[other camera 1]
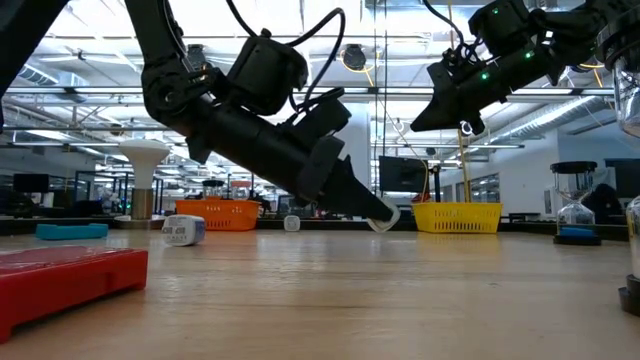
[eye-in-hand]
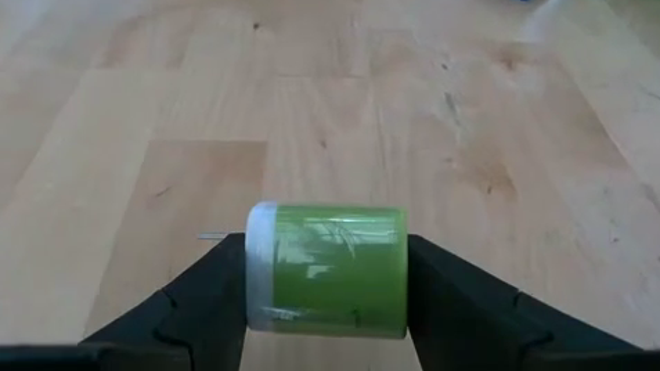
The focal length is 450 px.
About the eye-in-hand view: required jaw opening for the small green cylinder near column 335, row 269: 3.1 centimetres
